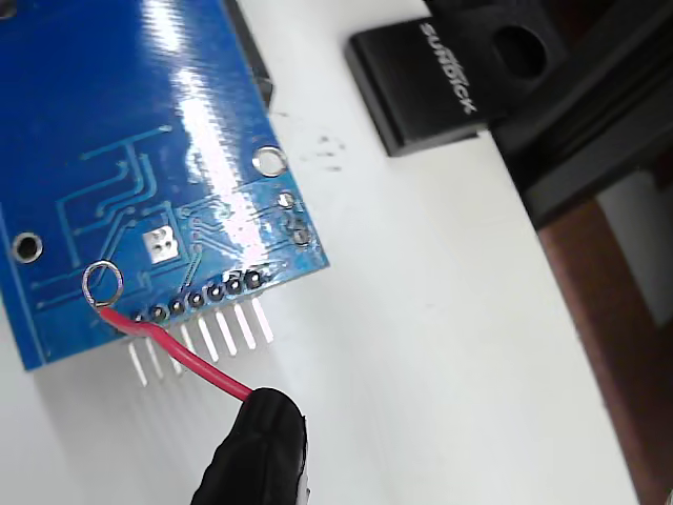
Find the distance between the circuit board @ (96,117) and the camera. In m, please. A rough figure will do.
Around 0.18 metres
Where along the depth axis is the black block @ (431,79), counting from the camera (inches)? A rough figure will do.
Around 11 inches
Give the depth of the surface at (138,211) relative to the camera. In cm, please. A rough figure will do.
Around 18 centimetres
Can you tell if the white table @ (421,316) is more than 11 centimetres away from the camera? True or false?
True
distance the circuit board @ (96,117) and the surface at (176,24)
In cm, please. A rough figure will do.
Around 4 centimetres
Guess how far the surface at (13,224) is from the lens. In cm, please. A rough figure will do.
Around 17 centimetres
